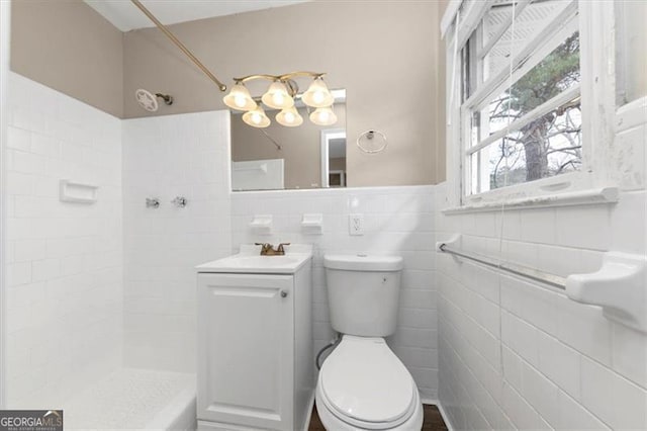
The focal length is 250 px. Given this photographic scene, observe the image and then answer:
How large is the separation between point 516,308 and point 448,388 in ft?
2.82

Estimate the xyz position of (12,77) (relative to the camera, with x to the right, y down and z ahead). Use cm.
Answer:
(-149, -66, 122)

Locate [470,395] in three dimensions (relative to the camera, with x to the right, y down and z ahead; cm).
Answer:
(59, 72, 102)

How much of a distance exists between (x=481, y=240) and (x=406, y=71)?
1113 millimetres

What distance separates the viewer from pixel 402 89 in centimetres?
151

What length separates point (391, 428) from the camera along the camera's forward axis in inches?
30.3

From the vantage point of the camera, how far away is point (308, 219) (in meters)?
1.56

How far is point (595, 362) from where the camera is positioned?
48 cm

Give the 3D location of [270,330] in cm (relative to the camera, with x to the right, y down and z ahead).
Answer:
(-24, 52, 114)

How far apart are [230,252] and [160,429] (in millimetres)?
896

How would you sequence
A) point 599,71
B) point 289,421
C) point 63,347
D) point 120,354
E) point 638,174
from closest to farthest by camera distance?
point 638,174, point 599,71, point 289,421, point 63,347, point 120,354

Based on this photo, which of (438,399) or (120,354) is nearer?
(438,399)

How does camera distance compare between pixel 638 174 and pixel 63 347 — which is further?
pixel 63 347

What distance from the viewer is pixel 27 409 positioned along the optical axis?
3.97 feet

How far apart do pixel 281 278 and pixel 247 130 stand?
1.05 metres

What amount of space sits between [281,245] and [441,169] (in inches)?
40.0

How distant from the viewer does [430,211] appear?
1480mm

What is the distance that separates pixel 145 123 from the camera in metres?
1.77

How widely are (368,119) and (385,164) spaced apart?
11.5 inches

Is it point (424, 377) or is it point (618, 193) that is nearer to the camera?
point (618, 193)

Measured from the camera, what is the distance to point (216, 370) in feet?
3.89

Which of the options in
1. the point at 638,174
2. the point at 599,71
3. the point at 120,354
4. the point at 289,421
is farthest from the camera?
the point at 120,354

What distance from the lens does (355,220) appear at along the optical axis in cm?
153
